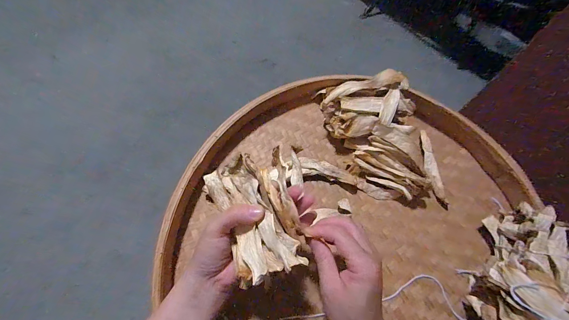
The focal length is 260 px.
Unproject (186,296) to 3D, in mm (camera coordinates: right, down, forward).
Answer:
(-103, 143, 274)

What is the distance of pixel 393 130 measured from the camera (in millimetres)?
423

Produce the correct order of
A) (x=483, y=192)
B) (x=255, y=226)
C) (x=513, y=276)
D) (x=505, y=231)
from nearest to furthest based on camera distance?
(x=255, y=226) < (x=513, y=276) < (x=505, y=231) < (x=483, y=192)

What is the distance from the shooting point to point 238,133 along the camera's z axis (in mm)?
446

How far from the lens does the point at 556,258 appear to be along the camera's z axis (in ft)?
1.084

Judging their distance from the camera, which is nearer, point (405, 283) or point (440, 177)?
point (405, 283)

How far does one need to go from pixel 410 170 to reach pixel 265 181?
25.3 centimetres

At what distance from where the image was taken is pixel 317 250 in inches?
11.20

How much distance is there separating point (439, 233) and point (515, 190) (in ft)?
0.474

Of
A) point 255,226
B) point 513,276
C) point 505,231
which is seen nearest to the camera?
point 255,226

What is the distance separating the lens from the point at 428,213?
417 millimetres

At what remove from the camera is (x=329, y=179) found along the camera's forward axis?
42.2 cm

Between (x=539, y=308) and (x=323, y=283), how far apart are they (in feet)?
0.760

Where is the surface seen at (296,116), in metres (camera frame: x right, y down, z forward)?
(0.022, -0.081, 0.482)

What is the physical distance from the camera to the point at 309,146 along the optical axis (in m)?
0.459

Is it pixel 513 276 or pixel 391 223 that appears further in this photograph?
pixel 391 223

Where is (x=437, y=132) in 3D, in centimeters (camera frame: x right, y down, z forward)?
(27.7, -5.0, 47.4)

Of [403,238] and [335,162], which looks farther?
[335,162]

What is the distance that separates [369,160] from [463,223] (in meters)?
0.176

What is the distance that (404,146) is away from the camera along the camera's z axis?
426mm

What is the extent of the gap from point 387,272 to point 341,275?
0.146 m

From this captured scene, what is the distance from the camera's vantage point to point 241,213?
25.5 centimetres

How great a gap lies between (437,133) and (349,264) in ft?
1.109
